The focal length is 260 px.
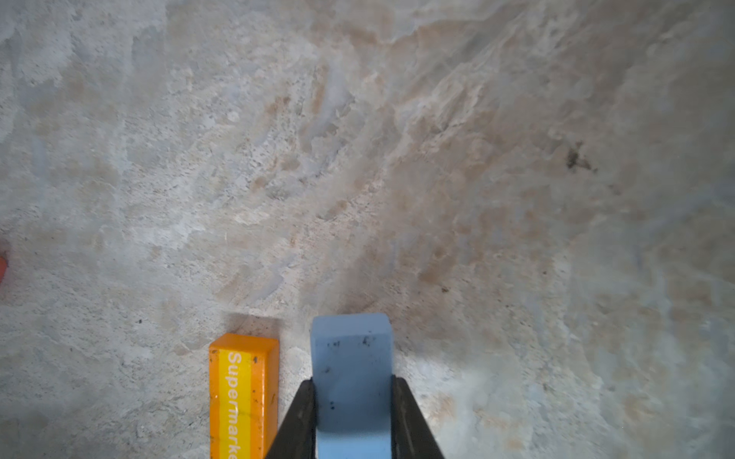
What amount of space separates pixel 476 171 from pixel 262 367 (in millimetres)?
123

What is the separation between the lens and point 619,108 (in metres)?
0.10

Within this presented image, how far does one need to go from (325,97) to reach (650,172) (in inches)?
5.26

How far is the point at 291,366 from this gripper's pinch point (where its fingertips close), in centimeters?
4.6

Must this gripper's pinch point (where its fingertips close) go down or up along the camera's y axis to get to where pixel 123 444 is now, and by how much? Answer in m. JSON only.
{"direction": "down", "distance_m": 0.055}

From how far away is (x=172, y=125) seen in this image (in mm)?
126

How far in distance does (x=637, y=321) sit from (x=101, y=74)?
26.6cm

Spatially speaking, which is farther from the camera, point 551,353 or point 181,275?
point 181,275

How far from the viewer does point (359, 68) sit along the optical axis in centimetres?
11.2

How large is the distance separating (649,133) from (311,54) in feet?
0.45

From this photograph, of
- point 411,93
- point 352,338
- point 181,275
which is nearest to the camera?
point 352,338

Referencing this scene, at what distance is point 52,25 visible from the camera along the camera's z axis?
130 millimetres

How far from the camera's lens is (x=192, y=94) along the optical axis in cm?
12.3

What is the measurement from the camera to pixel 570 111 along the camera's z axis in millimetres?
102

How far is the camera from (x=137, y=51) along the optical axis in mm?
125

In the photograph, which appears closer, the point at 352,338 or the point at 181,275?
the point at 352,338

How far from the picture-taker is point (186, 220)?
0.13 metres

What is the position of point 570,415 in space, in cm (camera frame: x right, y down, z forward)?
(9.5, 6.9, 11.2)

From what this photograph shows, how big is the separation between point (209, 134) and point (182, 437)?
0.497ft

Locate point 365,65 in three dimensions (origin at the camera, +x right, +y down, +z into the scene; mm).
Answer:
(5, -74, 111)

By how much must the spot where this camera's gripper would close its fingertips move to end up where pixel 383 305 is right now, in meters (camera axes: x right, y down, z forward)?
(0.014, -0.025, 0.025)

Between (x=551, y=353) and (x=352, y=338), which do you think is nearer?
(x=352, y=338)

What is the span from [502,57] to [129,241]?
0.631 ft

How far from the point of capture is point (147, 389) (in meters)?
0.14

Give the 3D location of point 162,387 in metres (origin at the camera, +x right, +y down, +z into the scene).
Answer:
(-0.104, 0.071, 0.140)

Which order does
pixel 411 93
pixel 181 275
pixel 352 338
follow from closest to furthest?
1. pixel 352 338
2. pixel 411 93
3. pixel 181 275

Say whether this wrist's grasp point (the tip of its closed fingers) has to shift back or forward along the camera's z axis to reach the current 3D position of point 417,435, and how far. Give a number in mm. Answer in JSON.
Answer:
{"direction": "back", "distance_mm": 27}
